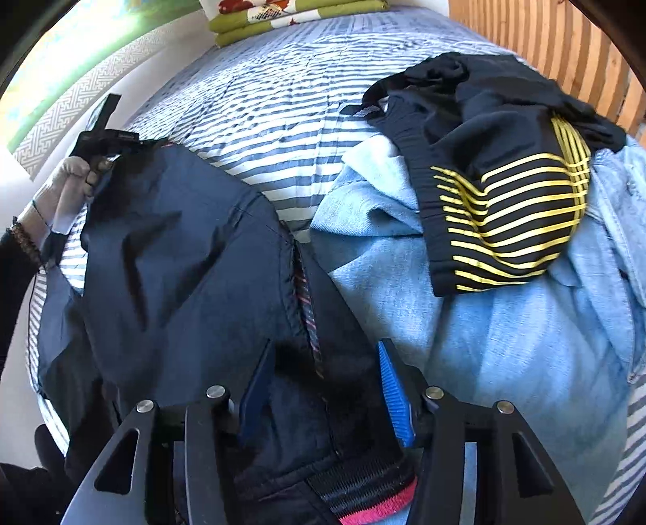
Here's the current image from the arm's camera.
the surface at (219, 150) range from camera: 26.6 cm
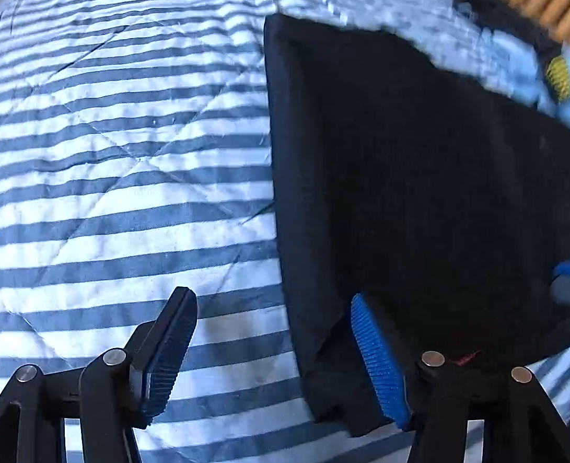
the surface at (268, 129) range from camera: 18.0 cm
